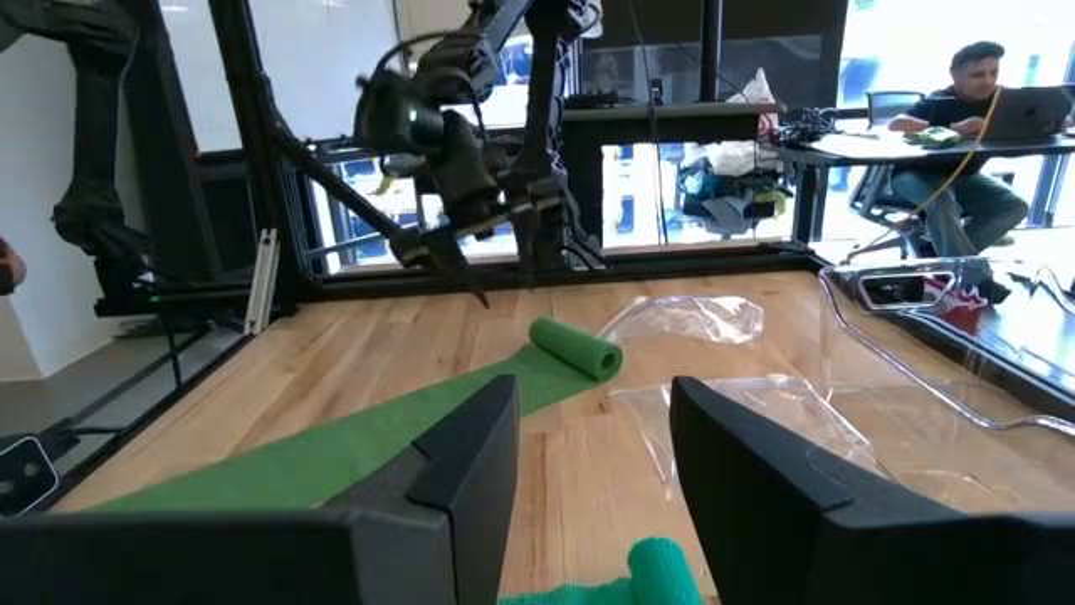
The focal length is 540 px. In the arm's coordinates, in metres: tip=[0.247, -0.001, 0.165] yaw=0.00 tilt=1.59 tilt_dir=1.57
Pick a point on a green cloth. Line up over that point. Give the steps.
Green cloth: at (304, 468)
Spot straight below the gripper: below the image
Offset right in the image ≈ -0.199 m
Offset up in the image ≈ 0.239 m
Image right, in the arm's axes = (cos(yaw), sin(yaw)) = (cos(0.00), sin(0.00)) = (1.000, 0.000)
Image up, in the arm's axes = (-sin(yaw), cos(yaw)) = (0.000, 1.000)
Move = offset right * image right + offset up * image up = -0.199 * (1.000, 0.000) + 0.239 * (0.000, 1.000) = (-0.199, 0.239) m
Target = tip + move = (0.247, -0.001) + (-0.199, 0.239) = (0.048, 0.238) m
Distance to move = sqrt((-0.199)^2 + 0.239^2) = 0.311 m
Lined up already (within 0.02 m)? 0.311 >= 0.02, so no
